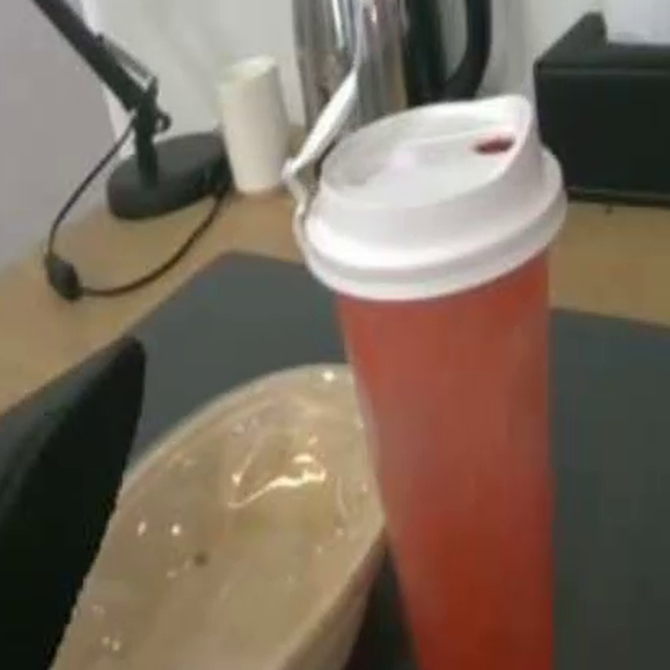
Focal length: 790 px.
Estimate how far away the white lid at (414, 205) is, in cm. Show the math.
Actual span ≈ 8.8 cm
Endpoints: (300, 240), (557, 163)
Span in pixels = sqrt((557 - 300)^2 + (240 - 163)^2) = 268 px
Distance = focal length * actual span / span in pixels = 790 * 8.8 / 268 = 25.9 cm
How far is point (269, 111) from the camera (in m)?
0.811
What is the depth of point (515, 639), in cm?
30.6
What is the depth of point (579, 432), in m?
0.467
